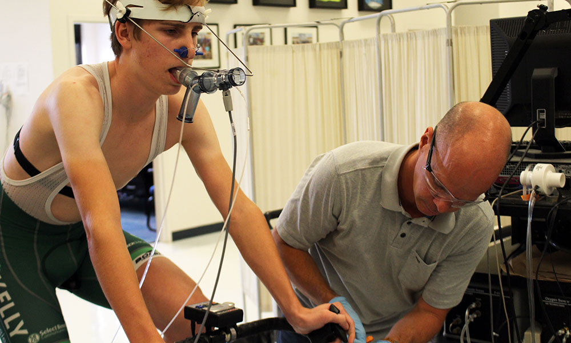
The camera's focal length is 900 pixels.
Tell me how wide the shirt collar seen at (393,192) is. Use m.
~0.20 metres

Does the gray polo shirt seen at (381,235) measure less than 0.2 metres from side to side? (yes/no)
No

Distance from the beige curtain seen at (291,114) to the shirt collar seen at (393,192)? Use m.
~1.53 metres

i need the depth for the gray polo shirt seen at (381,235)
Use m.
~2.08 metres

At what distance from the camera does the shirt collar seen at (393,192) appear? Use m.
~2.01 metres

